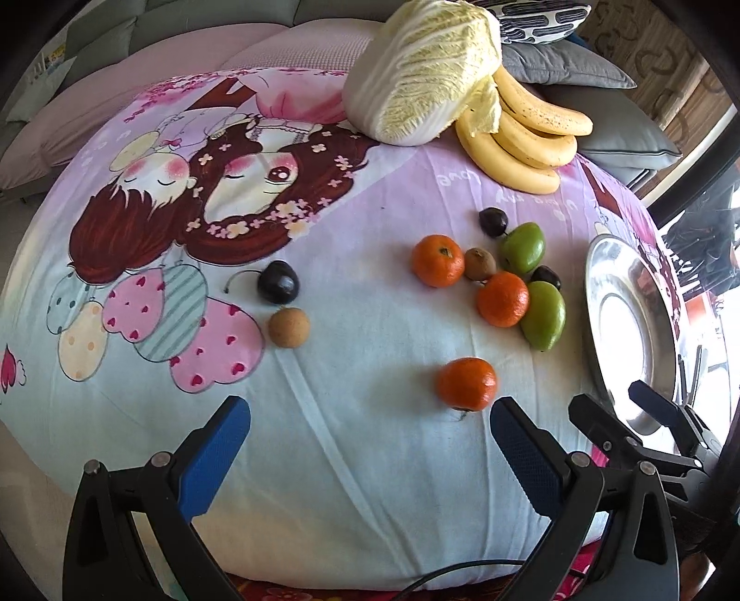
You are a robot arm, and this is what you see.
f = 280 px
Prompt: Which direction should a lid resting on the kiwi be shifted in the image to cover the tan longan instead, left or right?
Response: left

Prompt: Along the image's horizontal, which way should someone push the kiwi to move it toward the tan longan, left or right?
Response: left

